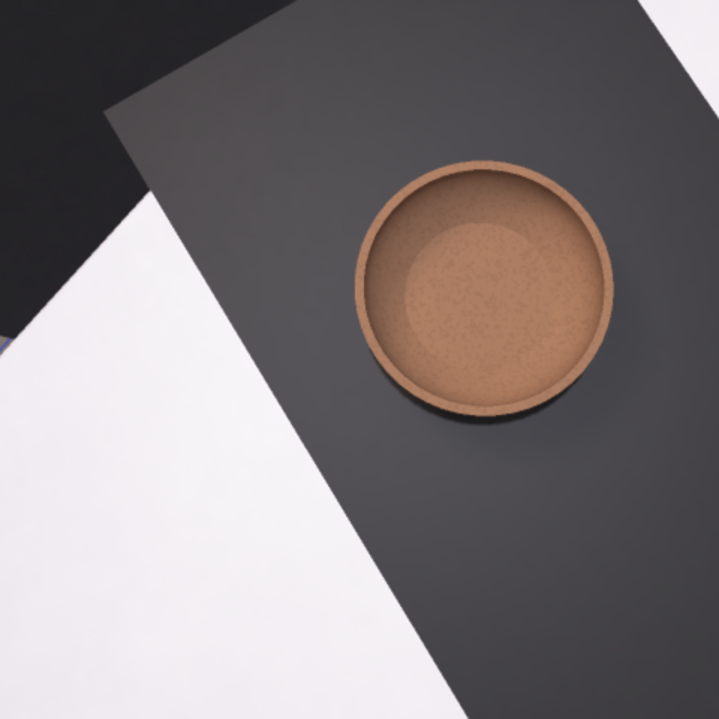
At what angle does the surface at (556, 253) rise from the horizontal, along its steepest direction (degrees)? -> 33
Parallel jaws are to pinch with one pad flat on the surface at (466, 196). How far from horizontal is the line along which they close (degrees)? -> 47
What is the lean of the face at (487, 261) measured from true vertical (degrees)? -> 90
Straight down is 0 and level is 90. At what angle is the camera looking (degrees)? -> 8
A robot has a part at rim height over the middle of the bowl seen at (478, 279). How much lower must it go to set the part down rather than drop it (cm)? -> 2.4
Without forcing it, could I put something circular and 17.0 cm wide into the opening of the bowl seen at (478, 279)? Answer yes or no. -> no
